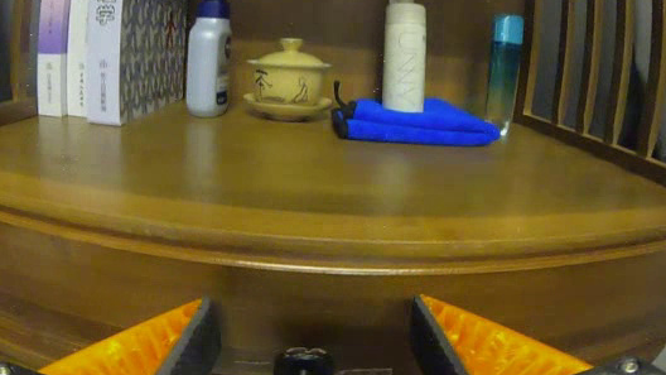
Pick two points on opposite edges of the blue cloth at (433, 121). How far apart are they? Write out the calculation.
Actual size ≈ 13.9 cm
Endpoints: (333, 116), (493, 125)
Size in pixels = √((493 − 333)² + (125 − 116)²) = 160 px
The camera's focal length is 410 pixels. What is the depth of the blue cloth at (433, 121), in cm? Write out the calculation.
Distance = focal length × actual size ÷ size in pixels = 410 × 13.9 ÷ 160 = 35.6 cm
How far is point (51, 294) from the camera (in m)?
0.149
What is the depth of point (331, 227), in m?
0.167
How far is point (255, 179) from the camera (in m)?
0.221
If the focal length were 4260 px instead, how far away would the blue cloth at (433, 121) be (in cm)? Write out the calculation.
Distance = focal length × actual size ÷ size in pixels = 4260 × 13.9 ÷ 160 = 370.1 cm
